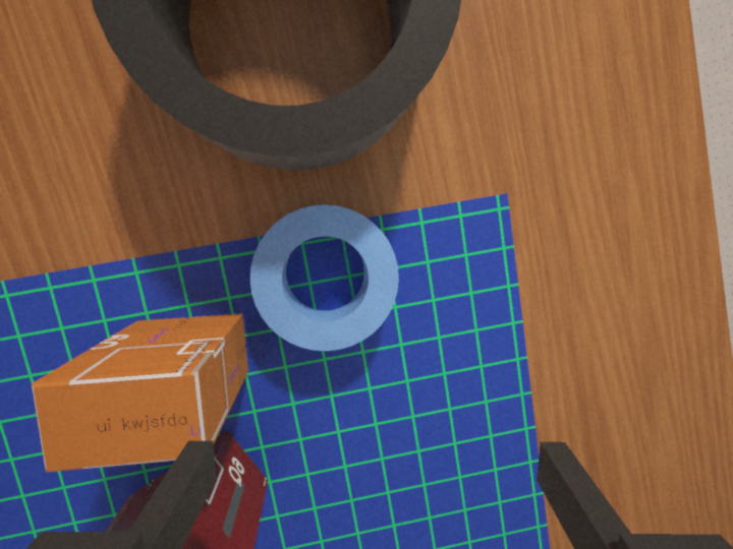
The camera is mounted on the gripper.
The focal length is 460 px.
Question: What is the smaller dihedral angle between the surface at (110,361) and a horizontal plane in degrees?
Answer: 90

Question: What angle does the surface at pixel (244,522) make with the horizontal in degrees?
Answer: 90

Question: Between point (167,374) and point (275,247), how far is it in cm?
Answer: 6.2

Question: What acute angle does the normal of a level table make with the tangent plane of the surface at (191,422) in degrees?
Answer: 90

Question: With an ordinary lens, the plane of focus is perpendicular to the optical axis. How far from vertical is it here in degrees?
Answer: 80

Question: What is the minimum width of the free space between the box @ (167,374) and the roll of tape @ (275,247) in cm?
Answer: 1.0

